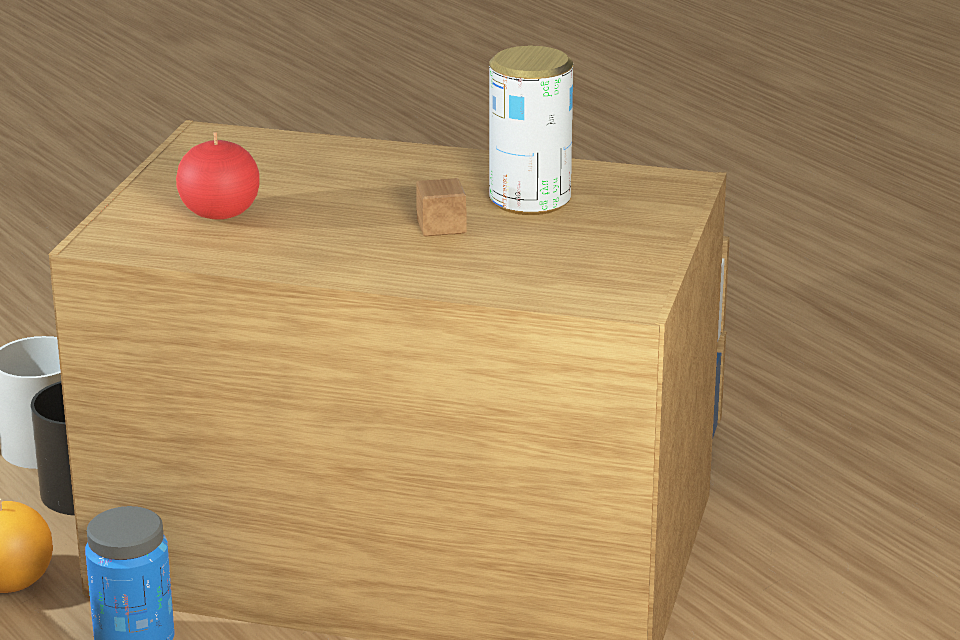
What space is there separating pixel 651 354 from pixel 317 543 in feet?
1.089

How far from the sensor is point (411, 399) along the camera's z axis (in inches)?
65.23

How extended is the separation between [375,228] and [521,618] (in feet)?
1.074

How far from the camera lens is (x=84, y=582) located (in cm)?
181.8

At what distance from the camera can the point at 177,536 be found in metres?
1.771

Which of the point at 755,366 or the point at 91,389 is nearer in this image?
the point at 91,389

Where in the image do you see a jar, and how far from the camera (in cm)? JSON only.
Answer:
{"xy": [129, 576], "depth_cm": 170.2}

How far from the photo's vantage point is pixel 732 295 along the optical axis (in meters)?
2.330

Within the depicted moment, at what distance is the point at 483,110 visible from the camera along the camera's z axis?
281.0 cm

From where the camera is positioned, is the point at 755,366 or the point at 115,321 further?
the point at 755,366

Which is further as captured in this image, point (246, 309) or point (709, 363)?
point (709, 363)

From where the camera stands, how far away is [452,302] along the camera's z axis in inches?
63.45

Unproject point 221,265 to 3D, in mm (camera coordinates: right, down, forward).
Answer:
(-197, -41, 1669)

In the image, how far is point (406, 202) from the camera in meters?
1.774

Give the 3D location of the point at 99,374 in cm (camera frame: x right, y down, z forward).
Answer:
(-29.9, 4.3, 172.0)

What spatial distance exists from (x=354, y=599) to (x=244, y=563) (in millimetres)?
94

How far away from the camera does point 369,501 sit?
170.8cm

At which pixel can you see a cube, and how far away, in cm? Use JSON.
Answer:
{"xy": [441, 207], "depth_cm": 170.5}

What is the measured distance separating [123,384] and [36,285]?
2.203ft
